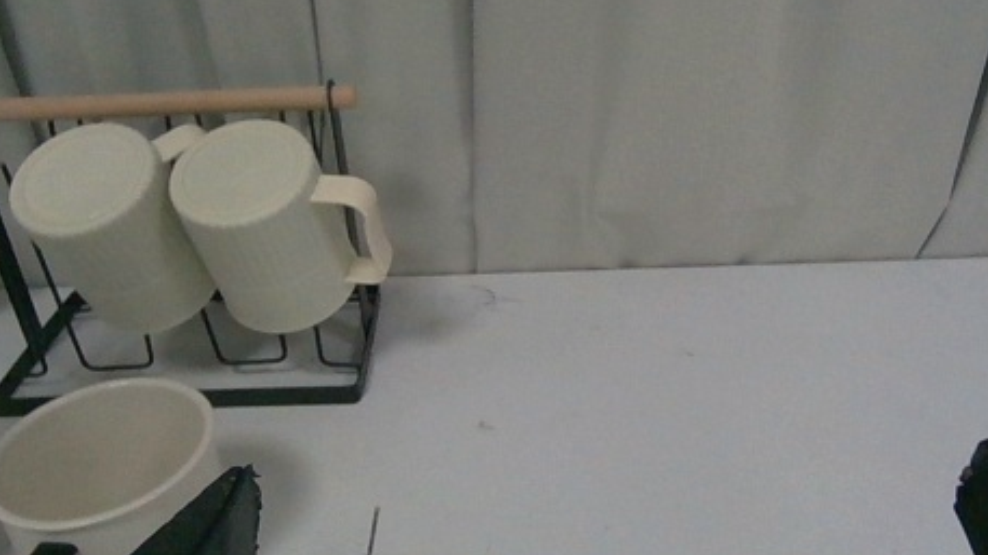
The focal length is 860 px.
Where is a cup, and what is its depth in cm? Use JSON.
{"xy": [96, 461], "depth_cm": 40.4}
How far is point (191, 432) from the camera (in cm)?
39.1
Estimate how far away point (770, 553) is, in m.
0.420
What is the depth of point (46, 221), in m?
0.423
